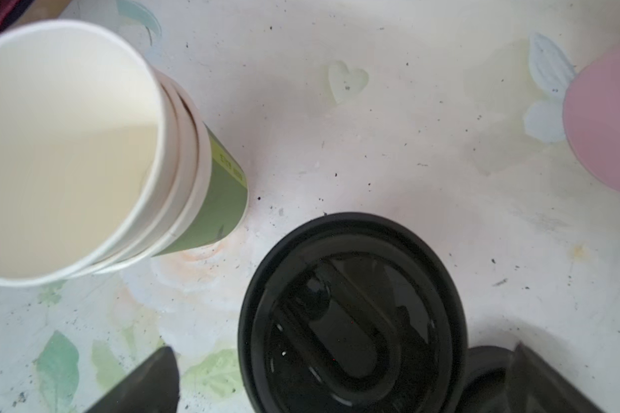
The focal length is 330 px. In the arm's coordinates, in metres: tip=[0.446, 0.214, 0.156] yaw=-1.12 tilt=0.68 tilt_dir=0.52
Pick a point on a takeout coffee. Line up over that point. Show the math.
Takeout coffee: at (352, 338)
Going straight down, the gripper lands at: (342, 342)
Offset right in the image ≈ 0.003 m
Offset up in the image ≈ 0.001 m
Image right, in the arm's axes = (cos(yaw), sin(yaw)) = (cos(-1.12), sin(-1.12)) = (0.436, -0.900)
Image up, in the arm's axes = (-sin(yaw), cos(yaw)) = (0.900, 0.436)
Move = offset right * image right + offset up * image up = 0.003 * (0.436, -0.900) + 0.001 * (0.900, 0.436) = (0.002, -0.002) m
Target = tip + move = (0.446, 0.214) + (0.002, -0.002) = (0.448, 0.212) m
Length of the move = sqrt(0.002^2 + (-0.002)^2) = 0.003 m
Lined up before the move (within 0.02 m)? 0.003 < 0.02, so yes
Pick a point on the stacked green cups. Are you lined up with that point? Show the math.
Stacked green cups: at (40, 153)
Going straight down, the gripper lands at: (342, 342)
Offset right in the image ≈ -0.133 m
Offset up in the image ≈ 0.069 m
Image right, in the arm's axes = (cos(yaw), sin(yaw)) = (cos(-1.12), sin(-1.12)) = (0.436, -0.900)
Image up, in the arm's axes = (-sin(yaw), cos(yaw)) = (0.900, 0.436)
Move = offset right * image right + offset up * image up = -0.133 * (0.436, -0.900) + 0.069 * (0.900, 0.436) = (0.004, 0.150) m
Target = tip + move = (0.446, 0.214) + (0.004, 0.150) = (0.450, 0.364) m
Length of the move = sqrt(0.004^2 + 0.150^2) = 0.150 m
Lined up (within 0.02 m)? 0.150 >= 0.02, so no
